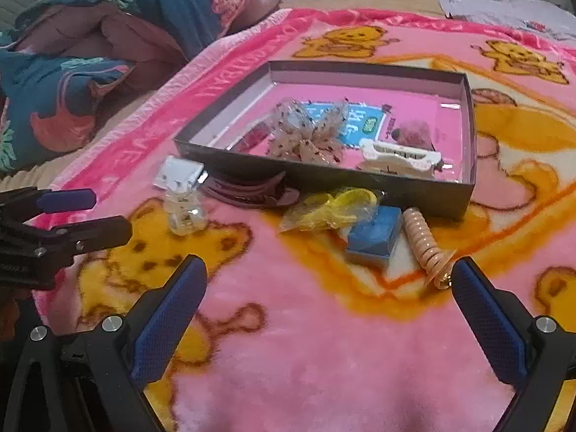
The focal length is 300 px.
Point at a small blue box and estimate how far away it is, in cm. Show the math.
Position in the image: (371, 239)
Opposite edges: (350, 230), (397, 238)
Size in pixels = sqrt((397 - 350)^2 + (238 - 230)^2) = 48 px
Real size: about 3.3 cm
Depth = focal length * real size / size in pixels = 300 * 3.3 / 48 = 20.6 cm
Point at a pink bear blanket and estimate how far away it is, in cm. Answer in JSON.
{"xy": [313, 373], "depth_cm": 15.5}
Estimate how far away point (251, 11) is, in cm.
76.2
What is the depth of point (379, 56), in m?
0.513
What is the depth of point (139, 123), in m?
0.437
